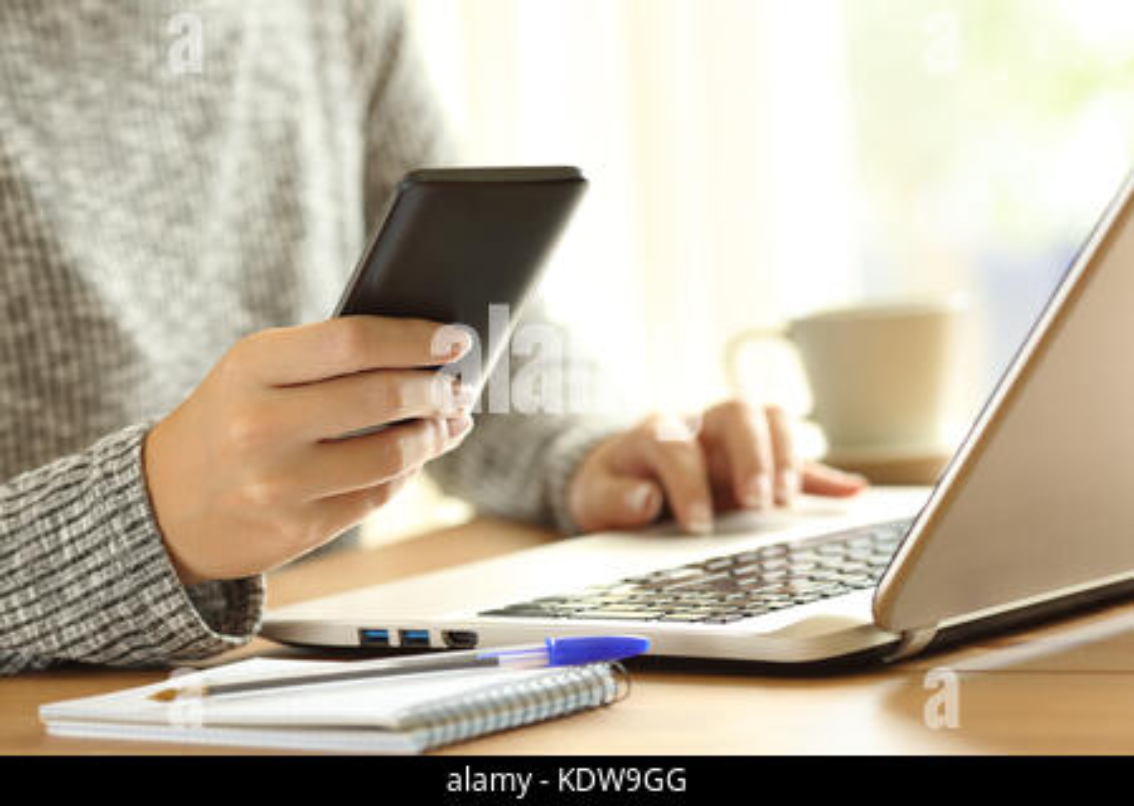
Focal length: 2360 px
Edge to edge, the white coffee mug spans 7.6cm.
Edge to edge, the black smartphone @ <464, 253> spans 5.7cm.
The real-world distance between the blue pen @ <429, 666> and the laptop keyboard @ <729, 583> is approximately 14.9cm.
The black smartphone @ <464, 253> and the spiral notebook @ <338, 709> are 15.7cm apart.
Relative to the camera, the knit sleeve cuff @ <167, 593> sits at a depth of 78.8cm.
